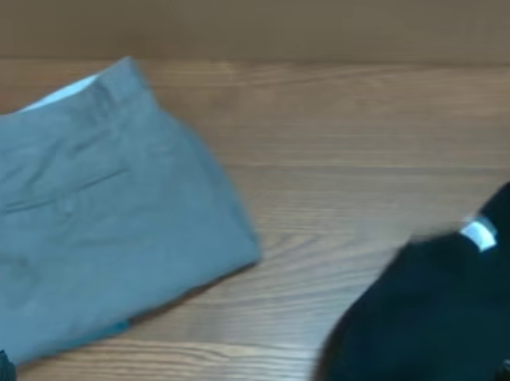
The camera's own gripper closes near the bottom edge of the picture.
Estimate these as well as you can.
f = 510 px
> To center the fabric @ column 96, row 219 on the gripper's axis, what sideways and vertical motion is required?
Left 15.5 centimetres and down 16.0 centimetres.
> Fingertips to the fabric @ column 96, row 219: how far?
42.3 centimetres.
